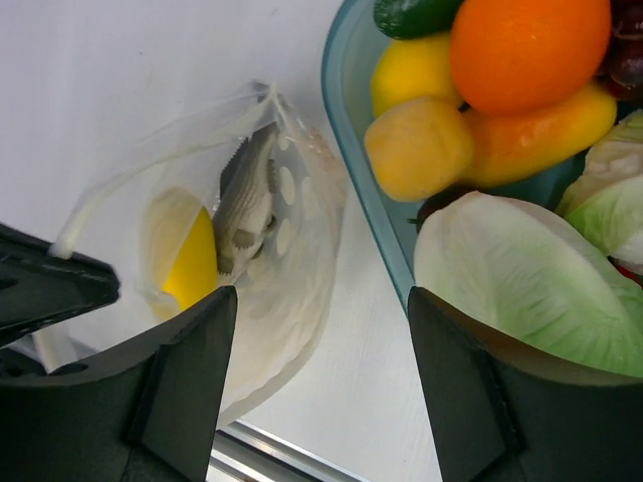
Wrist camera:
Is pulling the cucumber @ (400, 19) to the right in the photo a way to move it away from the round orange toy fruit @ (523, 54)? no
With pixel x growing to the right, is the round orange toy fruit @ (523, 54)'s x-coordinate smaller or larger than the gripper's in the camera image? larger
